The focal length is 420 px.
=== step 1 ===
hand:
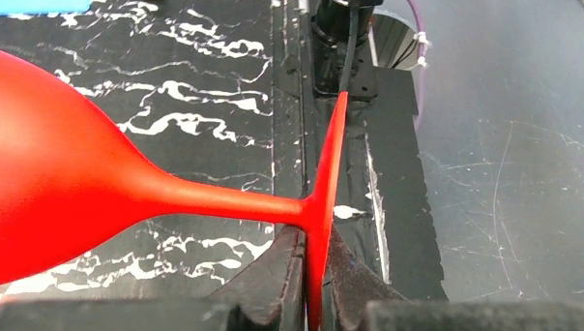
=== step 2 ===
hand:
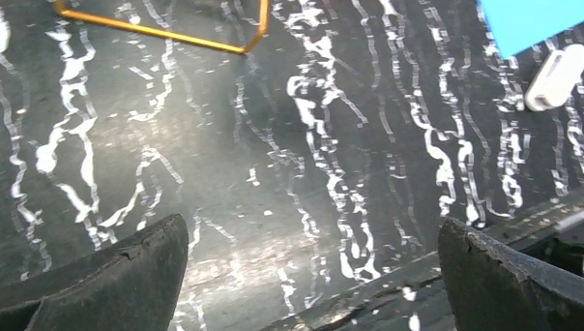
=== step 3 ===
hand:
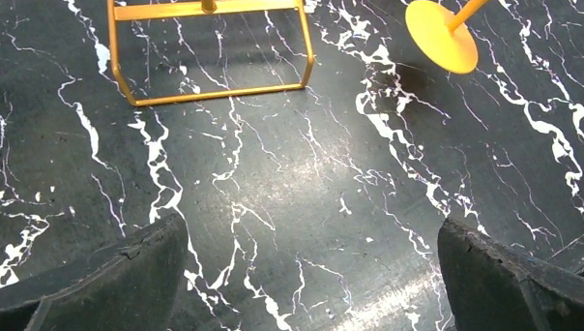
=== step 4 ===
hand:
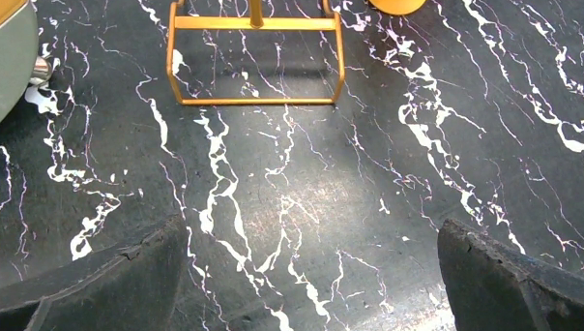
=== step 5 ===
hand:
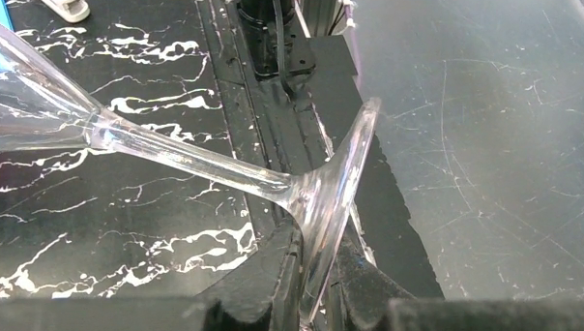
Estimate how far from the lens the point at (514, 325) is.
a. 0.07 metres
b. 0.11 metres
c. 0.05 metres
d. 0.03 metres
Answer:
d. 0.03 metres
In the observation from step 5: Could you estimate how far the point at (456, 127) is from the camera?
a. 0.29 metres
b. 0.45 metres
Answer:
b. 0.45 metres
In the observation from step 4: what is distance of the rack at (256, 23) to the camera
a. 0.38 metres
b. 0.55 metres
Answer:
a. 0.38 metres
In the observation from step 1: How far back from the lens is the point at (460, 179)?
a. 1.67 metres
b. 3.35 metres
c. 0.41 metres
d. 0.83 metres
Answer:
c. 0.41 metres
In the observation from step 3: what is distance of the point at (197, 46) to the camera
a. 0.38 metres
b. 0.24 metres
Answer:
a. 0.38 metres
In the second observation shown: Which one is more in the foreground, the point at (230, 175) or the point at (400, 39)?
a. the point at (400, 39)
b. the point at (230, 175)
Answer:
b. the point at (230, 175)
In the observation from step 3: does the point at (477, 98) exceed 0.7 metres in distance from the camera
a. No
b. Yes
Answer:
a. No
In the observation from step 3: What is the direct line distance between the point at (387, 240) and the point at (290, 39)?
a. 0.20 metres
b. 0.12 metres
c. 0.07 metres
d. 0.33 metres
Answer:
a. 0.20 metres
